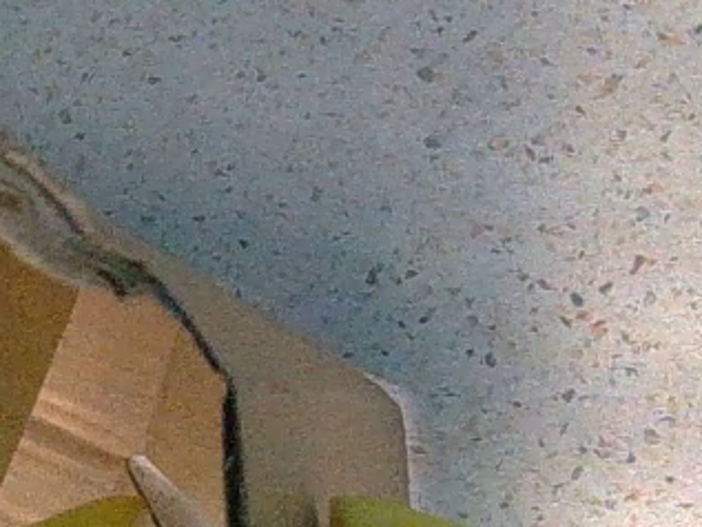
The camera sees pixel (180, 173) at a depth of 23 cm.
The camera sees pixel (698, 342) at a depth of 21 cm.
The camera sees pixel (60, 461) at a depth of 23 cm.
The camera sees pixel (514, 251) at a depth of 22 cm.
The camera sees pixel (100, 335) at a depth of 23 cm.
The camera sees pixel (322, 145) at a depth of 22 cm.
